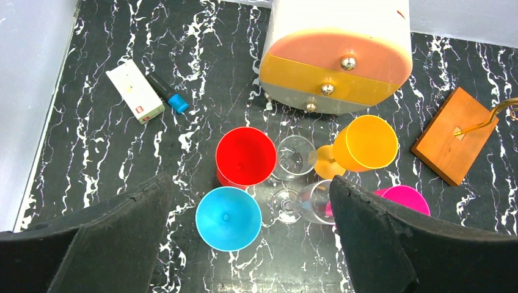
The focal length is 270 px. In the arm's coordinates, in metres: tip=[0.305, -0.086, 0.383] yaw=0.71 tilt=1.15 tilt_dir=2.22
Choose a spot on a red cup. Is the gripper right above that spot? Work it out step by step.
Red cup: at (245, 149)
Going straight down, the gripper lands at: (227, 205)
Offset right in the image ≈ 0.027 m
Offset up in the image ≈ 0.088 m
Image right, in the arm's axes = (cos(yaw), sin(yaw)) = (cos(0.71), sin(0.71)) = (0.758, 0.652)
Image up, in the arm's axes = (-sin(yaw), cos(yaw)) = (-0.652, 0.758)
Move = offset right × image right + offset up × image up = 0.027 × (0.758, 0.652) + 0.088 × (-0.652, 0.758) = (-0.037, 0.084) m
Target = tip + move = (0.305, -0.086) + (-0.037, 0.084) = (0.268, -0.002) m
Length of the move = √((-0.037)² + 0.084²) = 0.092 m
Lined up (within 0.02 m)? 0.092 ≥ 0.02, so no
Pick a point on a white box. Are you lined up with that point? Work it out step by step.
White box: at (141, 97)
Going straight down, the gripper lands at: (227, 205)
Offset right in the image ≈ -0.163 m
Offset up in the image ≈ 0.200 m
Image right, in the arm's axes = (cos(yaw), sin(yaw)) = (cos(0.71), sin(0.71)) = (0.758, 0.652)
Image up, in the arm's axes = (-sin(yaw), cos(yaw)) = (-0.652, 0.758)
Move = offset right × image right + offset up × image up = -0.163 × (0.758, 0.652) + 0.200 × (-0.652, 0.758) = (-0.254, 0.045) m
Target = tip + move = (0.305, -0.086) + (-0.254, 0.045) = (0.051, -0.041) m
Length of the move = √((-0.254)² + 0.045²) = 0.258 m
Lined up (within 0.02 m)? 0.258 ≥ 0.02, so no
